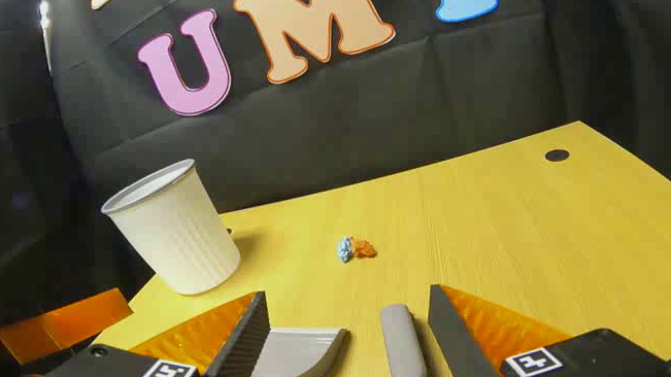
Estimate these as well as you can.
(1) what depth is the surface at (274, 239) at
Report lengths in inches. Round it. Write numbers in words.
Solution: Thirty-two inches
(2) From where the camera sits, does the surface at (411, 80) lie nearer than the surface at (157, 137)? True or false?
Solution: True
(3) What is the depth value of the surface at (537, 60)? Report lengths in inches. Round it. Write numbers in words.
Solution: Twenty-nine inches
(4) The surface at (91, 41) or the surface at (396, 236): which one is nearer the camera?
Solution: The surface at (396, 236)
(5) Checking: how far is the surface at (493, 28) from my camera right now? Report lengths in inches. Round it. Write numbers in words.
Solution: Twenty-nine inches
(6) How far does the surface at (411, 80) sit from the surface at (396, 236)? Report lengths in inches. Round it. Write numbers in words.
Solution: Nineteen inches
